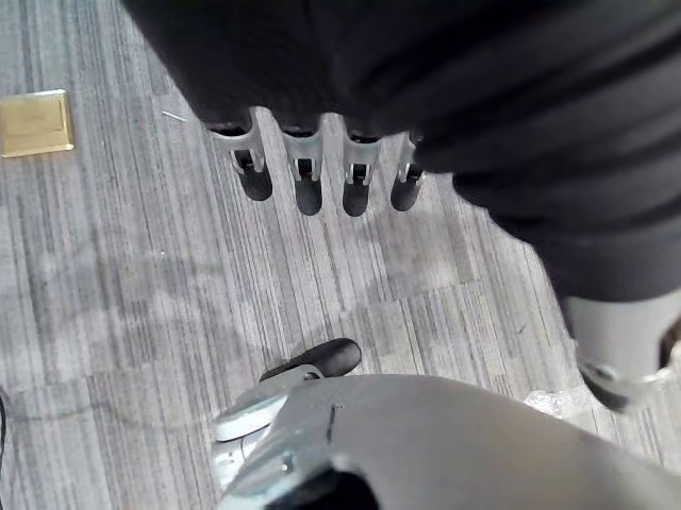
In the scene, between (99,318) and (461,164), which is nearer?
(461,164)

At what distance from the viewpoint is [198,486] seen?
0.56 meters

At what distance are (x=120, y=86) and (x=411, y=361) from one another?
2.387 ft

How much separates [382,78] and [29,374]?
29.14 inches

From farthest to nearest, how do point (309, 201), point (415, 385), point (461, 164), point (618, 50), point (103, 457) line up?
point (103, 457) > point (309, 201) > point (415, 385) > point (461, 164) > point (618, 50)

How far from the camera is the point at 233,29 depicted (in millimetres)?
65

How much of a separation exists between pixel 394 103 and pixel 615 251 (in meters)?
0.06

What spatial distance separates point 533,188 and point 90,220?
27.63 inches

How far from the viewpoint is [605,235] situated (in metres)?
0.07

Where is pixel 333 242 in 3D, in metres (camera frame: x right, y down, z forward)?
(-0.026, -0.058, 0.620)

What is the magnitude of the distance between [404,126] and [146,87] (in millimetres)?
731

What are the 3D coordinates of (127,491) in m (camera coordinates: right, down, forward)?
(-0.363, 0.361, 0.548)

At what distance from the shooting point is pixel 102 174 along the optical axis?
22.96 inches

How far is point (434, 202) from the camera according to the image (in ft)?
2.14

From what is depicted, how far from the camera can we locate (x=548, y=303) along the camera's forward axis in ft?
2.16

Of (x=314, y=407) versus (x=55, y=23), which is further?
(x=55, y=23)

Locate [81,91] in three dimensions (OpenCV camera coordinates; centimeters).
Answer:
(-47.4, -32.4, 59.2)

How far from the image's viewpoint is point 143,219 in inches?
23.07

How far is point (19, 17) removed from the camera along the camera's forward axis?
1.938ft

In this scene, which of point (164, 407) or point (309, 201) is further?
point (164, 407)

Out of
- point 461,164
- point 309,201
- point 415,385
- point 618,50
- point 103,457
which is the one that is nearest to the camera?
point 618,50

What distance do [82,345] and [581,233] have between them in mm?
703

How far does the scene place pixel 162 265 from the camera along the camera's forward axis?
584 mm
